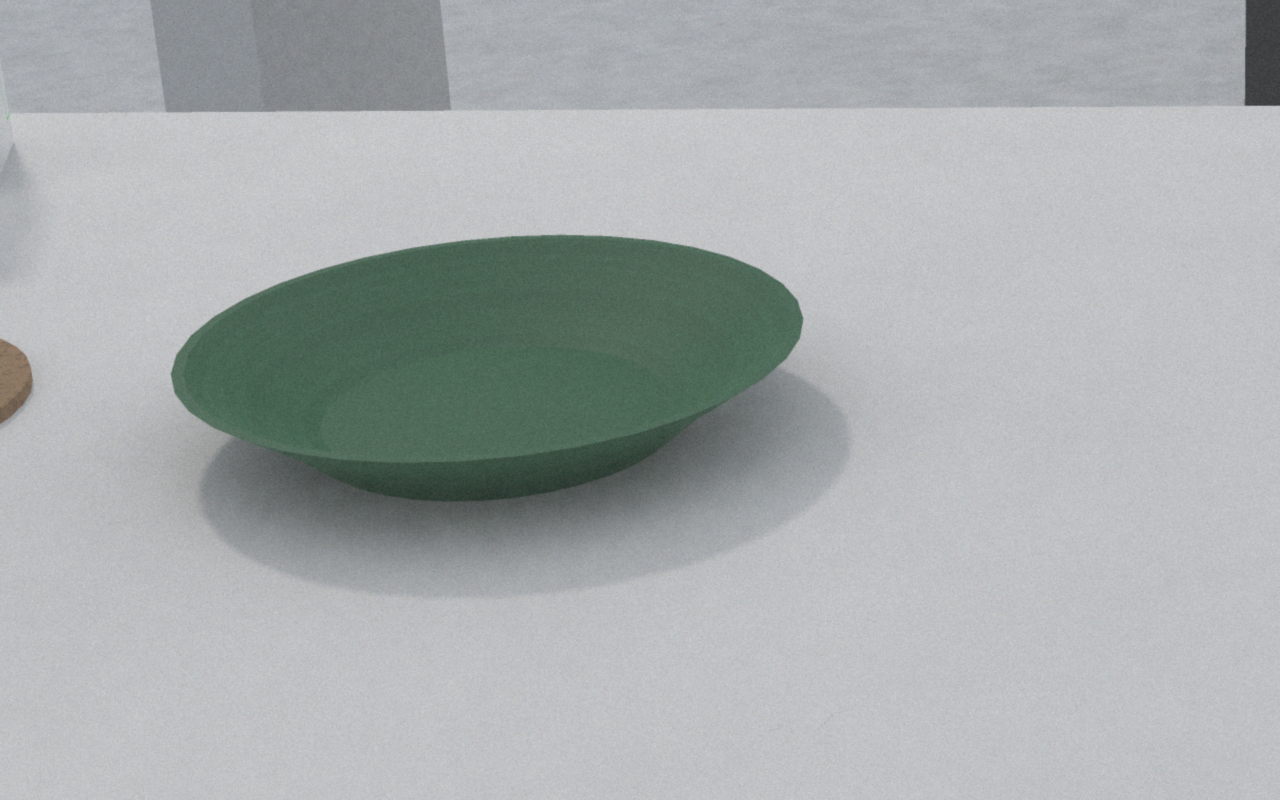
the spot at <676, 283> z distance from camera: 716 mm
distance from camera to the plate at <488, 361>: 711 mm
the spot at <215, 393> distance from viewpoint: 662 mm
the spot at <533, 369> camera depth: 703 mm
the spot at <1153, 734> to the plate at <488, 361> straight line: 251 mm
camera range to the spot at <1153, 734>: 513 mm
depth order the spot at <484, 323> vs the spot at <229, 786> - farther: the spot at <484, 323>
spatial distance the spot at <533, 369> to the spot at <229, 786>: 206 mm
